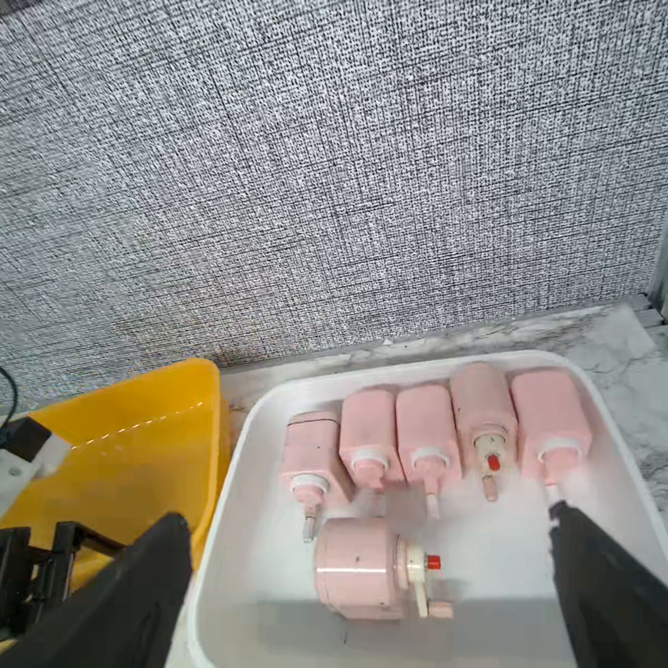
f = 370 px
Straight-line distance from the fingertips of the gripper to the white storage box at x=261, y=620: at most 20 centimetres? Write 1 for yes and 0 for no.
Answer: 0
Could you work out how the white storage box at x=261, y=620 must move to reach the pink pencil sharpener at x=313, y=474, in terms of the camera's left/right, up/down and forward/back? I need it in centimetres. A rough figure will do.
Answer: right 4 centimetres, up 12 centimetres and forward 1 centimetre
